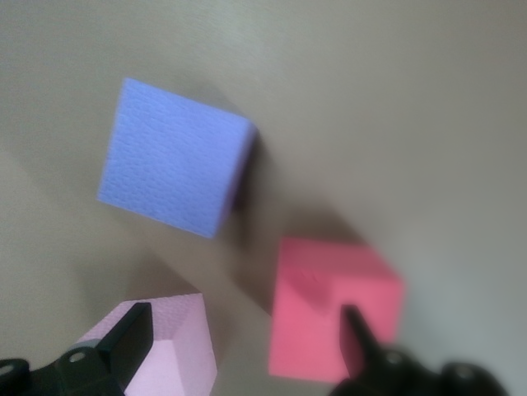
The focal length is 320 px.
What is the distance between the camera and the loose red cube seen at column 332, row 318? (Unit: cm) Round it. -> 16
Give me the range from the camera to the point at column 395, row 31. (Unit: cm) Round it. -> 19
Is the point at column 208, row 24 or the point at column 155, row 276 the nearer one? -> point at column 208, row 24
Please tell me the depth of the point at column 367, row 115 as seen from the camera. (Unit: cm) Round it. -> 20
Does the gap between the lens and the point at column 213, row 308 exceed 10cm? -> Yes
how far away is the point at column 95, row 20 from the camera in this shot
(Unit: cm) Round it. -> 20
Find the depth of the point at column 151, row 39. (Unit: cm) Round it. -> 20
